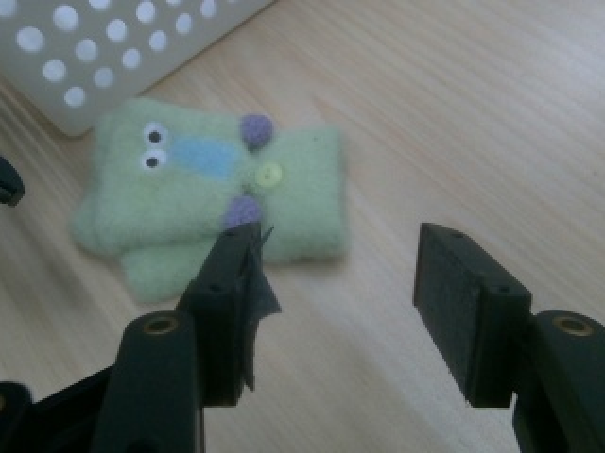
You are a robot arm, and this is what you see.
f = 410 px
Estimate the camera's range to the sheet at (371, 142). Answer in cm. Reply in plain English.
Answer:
I can't find the sheet in this picture.
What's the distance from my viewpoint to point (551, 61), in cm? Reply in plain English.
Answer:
Estimated at 20 centimetres.
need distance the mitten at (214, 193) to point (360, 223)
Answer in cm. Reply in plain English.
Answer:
Straight line: 6 centimetres.
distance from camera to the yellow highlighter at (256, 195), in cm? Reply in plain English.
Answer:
I can't spot any yellow highlighter.
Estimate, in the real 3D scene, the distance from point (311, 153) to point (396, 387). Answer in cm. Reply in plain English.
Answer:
~10 centimetres
